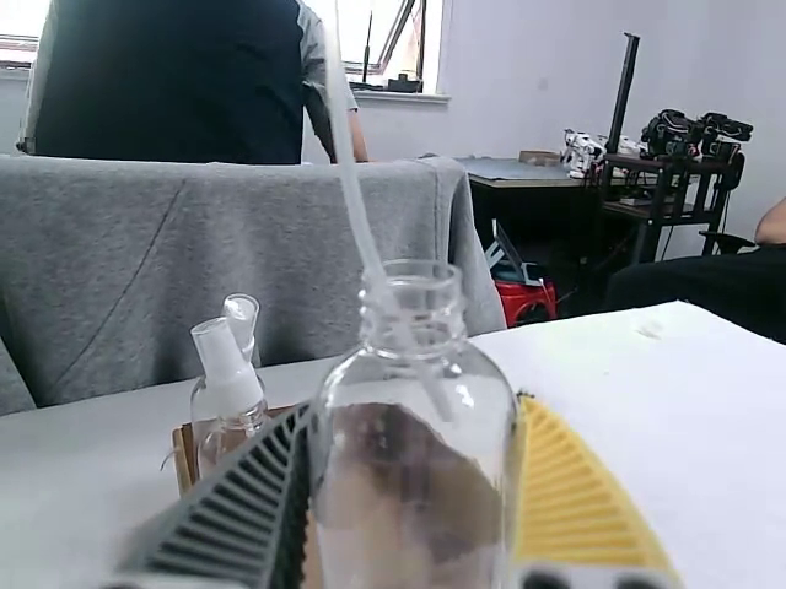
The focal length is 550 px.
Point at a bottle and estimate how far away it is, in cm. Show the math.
Location: (413, 485)
Endpoints: (310, 424), (515, 424)
Apparent size = 515 - 310 = 205 px
Actual size ~ 4.0 cm
Distance = focal length * actual size / apparent size = 550 * 4.0 / 205 = 10.7 cm
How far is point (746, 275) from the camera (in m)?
1.19
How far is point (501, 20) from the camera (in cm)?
251.9
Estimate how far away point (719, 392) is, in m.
0.52
